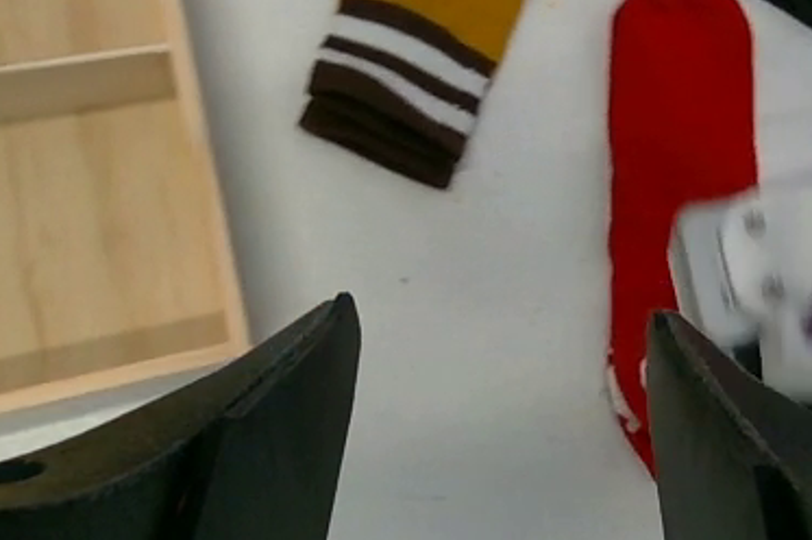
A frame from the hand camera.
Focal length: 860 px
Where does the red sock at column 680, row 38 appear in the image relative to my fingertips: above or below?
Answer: above
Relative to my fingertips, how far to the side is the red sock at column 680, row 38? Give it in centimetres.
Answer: 7.5 centimetres right
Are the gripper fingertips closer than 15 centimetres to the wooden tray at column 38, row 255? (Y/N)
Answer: N
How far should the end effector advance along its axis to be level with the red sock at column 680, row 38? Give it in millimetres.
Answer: about 260 millimetres
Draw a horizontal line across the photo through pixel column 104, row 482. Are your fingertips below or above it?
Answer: above
